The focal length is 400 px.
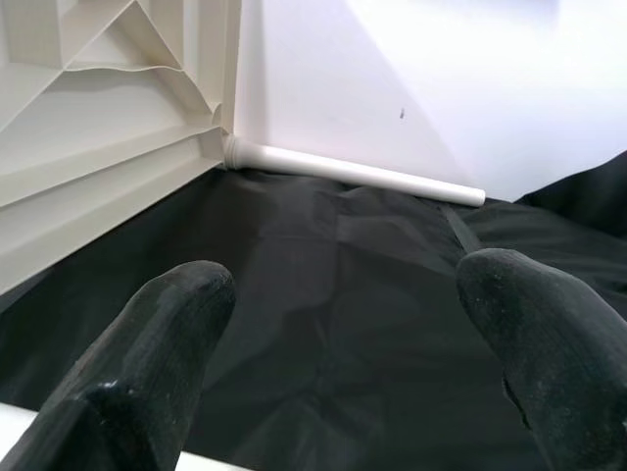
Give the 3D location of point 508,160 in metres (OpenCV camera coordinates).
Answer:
(0.298, -0.107, 0.589)

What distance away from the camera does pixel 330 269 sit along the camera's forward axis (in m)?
0.29

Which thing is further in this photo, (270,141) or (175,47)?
(270,141)

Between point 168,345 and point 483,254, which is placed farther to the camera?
point 483,254

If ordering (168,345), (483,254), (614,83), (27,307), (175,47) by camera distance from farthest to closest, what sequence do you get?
(614,83) → (175,47) → (27,307) → (483,254) → (168,345)

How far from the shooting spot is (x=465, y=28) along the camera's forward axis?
54.3 cm

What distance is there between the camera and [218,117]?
1.737 feet

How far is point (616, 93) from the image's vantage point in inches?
21.15

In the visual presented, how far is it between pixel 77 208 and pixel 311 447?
0.854 feet

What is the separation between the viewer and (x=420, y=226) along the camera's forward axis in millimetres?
432

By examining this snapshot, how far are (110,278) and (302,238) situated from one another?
0.15 m

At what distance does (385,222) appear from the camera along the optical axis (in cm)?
41.6

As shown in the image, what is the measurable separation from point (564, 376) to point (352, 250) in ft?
0.88

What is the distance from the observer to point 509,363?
80 millimetres

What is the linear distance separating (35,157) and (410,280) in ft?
0.90

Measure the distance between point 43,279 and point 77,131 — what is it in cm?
12.1

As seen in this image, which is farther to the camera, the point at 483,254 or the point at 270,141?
the point at 270,141

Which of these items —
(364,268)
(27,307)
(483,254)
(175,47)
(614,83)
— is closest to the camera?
(483,254)

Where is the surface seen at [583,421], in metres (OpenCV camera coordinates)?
(0.043, 0.030, 0.062)

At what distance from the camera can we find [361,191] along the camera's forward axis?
1.754ft

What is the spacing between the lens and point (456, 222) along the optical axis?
49.8cm

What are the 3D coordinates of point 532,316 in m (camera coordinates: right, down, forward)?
(0.042, 0.016, 0.073)

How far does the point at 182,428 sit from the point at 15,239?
0.835 ft
